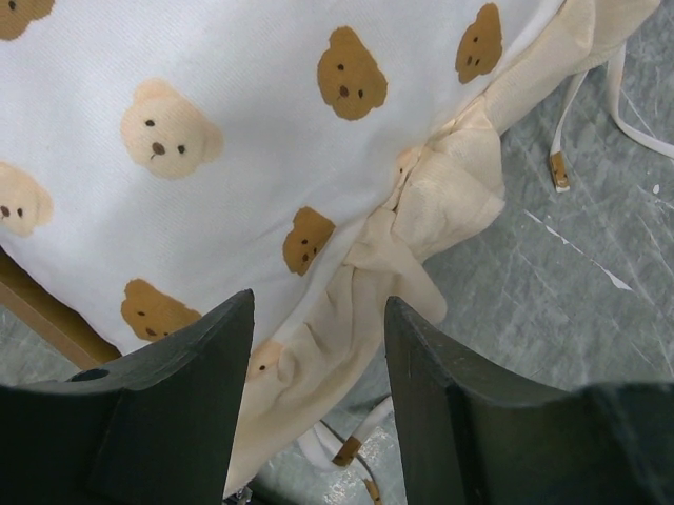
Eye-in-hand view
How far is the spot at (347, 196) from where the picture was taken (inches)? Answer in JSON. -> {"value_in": 8}
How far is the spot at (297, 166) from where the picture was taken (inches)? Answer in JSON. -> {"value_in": 7}
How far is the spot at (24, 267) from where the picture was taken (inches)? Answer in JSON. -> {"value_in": 8}
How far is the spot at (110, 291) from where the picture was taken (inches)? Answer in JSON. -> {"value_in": 7}
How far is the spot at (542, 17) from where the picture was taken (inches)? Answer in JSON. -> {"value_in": 9}
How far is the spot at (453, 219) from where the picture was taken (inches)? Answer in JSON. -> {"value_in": 9}
